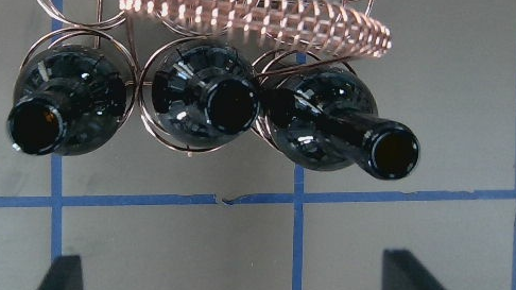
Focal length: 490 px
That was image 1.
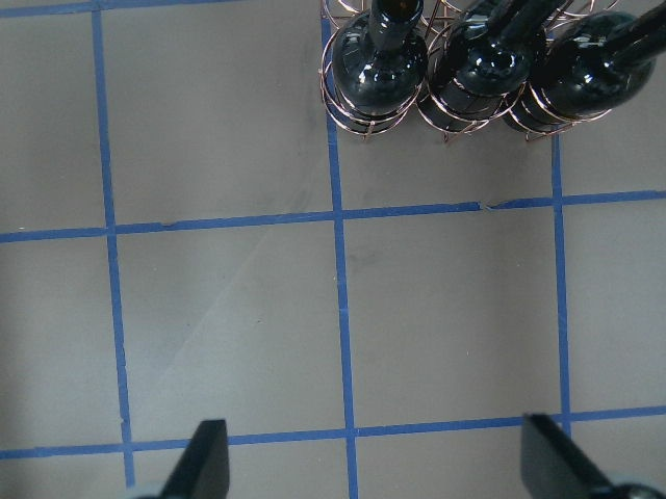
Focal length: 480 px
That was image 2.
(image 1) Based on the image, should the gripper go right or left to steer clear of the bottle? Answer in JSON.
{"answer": "right"}
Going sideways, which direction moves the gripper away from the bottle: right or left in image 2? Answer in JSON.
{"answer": "left"}
